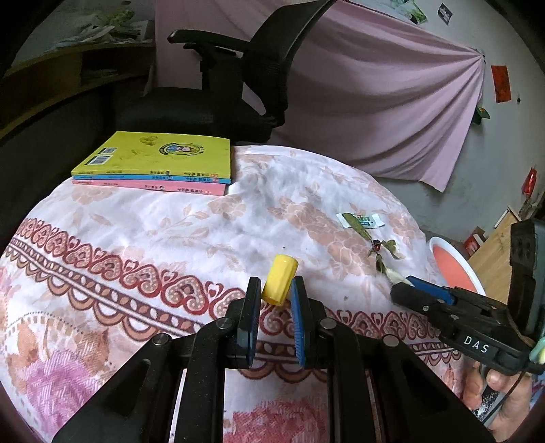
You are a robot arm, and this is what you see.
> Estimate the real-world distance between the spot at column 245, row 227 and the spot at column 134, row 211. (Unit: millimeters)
108 mm.
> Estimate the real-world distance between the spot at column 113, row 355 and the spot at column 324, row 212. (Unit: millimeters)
250 mm.
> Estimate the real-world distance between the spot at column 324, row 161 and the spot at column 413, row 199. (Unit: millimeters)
1381 mm.
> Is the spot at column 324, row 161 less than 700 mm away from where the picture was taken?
Yes.
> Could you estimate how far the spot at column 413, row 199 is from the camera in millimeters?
1294 mm.
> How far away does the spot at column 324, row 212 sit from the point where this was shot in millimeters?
249 mm.
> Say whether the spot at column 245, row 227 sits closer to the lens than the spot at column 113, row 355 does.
No.
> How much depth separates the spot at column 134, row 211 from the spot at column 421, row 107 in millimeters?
639 mm.
